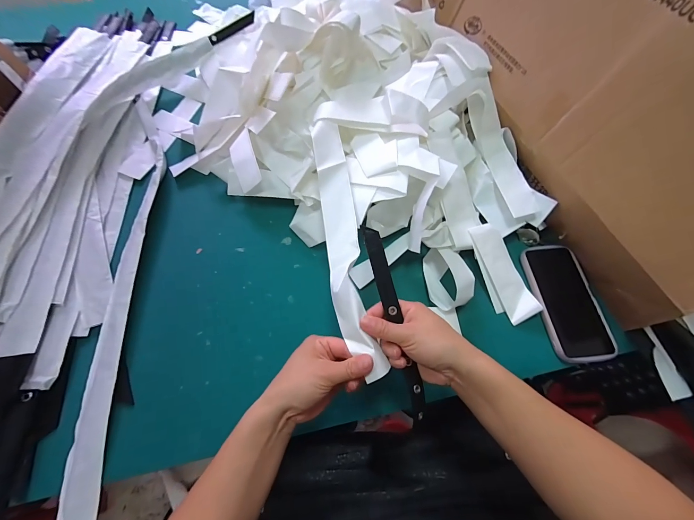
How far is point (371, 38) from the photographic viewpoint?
1.752 ft

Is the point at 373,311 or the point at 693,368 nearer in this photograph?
the point at 373,311

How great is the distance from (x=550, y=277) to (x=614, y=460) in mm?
301

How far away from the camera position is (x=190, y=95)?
2.127ft

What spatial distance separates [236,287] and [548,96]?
0.533 m

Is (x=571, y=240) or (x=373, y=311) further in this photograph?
(x=571, y=240)

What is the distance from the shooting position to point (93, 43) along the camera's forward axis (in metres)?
0.660

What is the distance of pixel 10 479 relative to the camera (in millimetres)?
339

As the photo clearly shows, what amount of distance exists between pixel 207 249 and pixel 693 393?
719mm

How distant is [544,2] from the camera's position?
1.361 feet

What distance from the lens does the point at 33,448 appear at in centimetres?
35.0

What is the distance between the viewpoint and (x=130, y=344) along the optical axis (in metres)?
0.397

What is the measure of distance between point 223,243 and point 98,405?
258 mm

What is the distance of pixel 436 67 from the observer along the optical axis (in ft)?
1.624

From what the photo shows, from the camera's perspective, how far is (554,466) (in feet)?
0.856

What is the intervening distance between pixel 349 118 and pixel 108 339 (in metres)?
0.470

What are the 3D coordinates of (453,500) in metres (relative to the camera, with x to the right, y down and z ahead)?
(0.143, 0.321, 0.394)

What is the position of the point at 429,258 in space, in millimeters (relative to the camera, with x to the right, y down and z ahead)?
(129, -3, 459)

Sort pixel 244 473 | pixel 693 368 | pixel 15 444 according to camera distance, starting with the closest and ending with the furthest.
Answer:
pixel 244 473, pixel 15 444, pixel 693 368

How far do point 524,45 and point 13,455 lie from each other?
865 mm

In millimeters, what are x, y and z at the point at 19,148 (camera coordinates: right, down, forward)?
(-531, -182, 479)

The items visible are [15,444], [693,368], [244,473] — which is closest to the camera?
[244,473]

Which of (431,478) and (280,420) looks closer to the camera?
(280,420)
